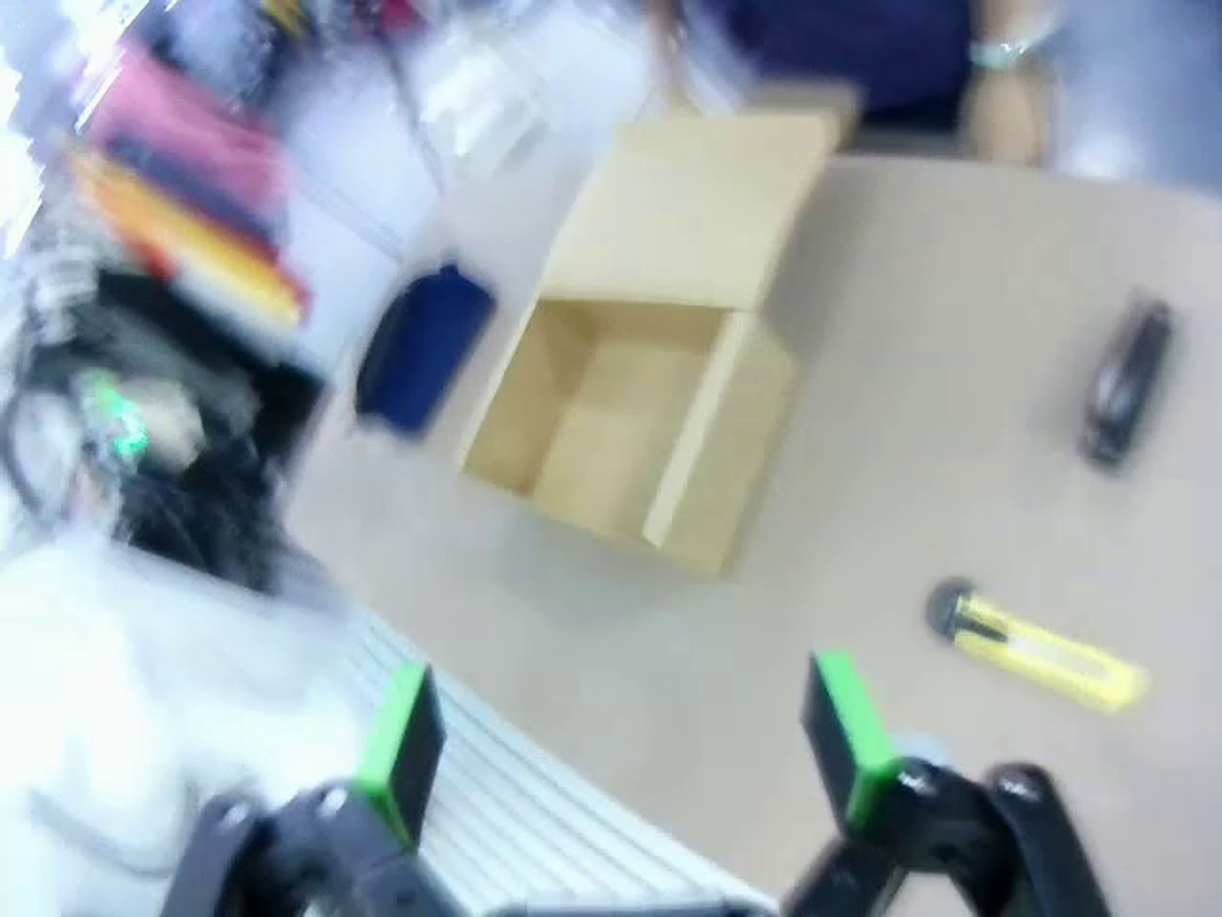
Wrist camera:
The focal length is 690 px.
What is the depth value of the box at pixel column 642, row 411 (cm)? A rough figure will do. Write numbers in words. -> Sixty-one centimetres.
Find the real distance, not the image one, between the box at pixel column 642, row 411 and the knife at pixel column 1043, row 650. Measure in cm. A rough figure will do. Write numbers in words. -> Thirty-eight centimetres.
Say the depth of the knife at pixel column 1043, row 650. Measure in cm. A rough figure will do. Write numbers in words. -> Thirty-five centimetres.
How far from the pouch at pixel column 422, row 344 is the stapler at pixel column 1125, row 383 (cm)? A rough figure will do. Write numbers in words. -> Seventy centimetres.
